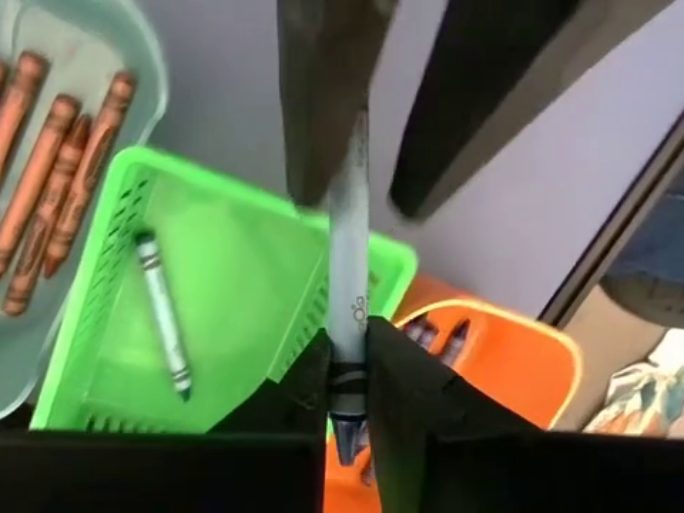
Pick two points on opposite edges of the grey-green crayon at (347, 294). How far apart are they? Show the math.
True size: about 6.2 cm
Opposite edges: (347, 146), (347, 463)
Size in the image = 463 - 146 = 317 px
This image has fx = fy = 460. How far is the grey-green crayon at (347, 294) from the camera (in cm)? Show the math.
Depth = focal length * true size / size in the image = 460 * 6.2 / 317 = 9.0 cm
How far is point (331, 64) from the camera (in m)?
0.070
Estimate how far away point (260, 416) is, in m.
0.061
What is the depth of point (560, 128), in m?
0.227
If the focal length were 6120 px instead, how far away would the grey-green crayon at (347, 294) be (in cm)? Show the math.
Depth = focal length * true size / size in the image = 6120 * 6.2 / 317 = 119.7 cm
